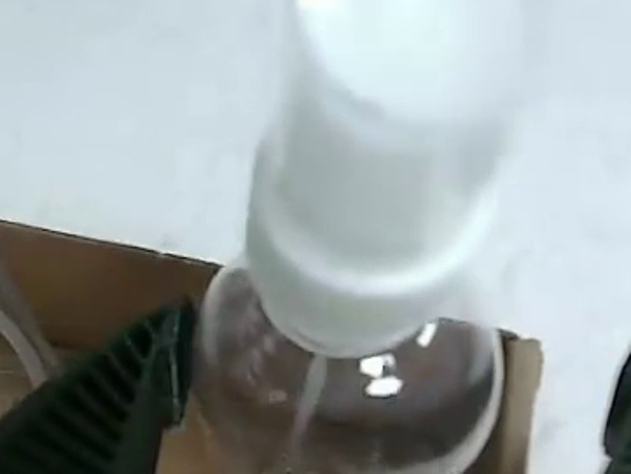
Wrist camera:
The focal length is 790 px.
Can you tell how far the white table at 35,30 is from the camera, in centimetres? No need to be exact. 30 cm.
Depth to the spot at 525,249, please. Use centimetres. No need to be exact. 23 cm.
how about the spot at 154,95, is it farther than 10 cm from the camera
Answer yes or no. Yes.
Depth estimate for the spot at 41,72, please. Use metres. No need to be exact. 0.28 m.
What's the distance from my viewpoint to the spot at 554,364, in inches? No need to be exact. 8 in.
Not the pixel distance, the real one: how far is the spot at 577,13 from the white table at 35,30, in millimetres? 202 mm.
